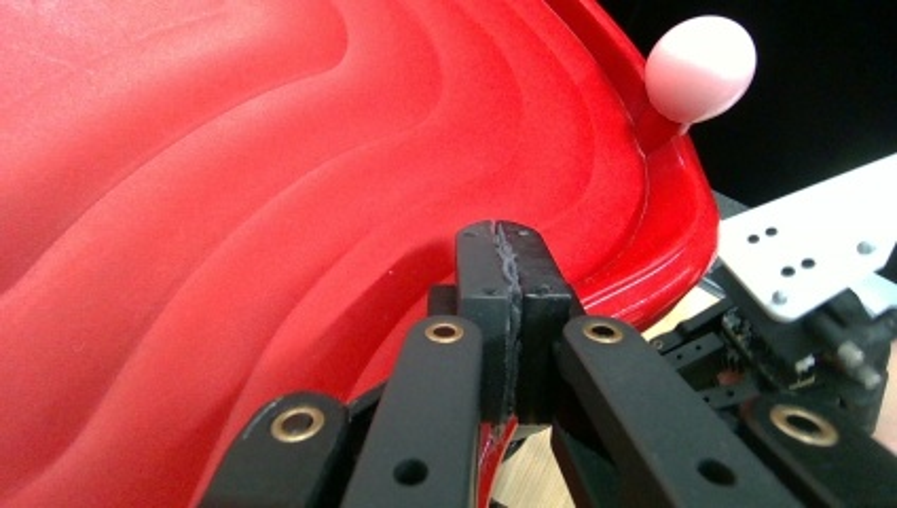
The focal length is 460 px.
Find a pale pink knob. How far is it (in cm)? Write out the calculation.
Location: (701, 58)
Opposite edges: (665, 34), (732, 102)
Size in pixels = √((732 − 665)² + (102 − 34)²) = 95 px
Physical size ≈ 2.9 cm
Distance from the camera = focal length × physical size / size in pixels = 460 × 2.9 / 95 = 14.0 cm
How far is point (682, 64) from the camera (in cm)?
13.9
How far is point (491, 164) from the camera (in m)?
0.129
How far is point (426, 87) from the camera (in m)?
0.124
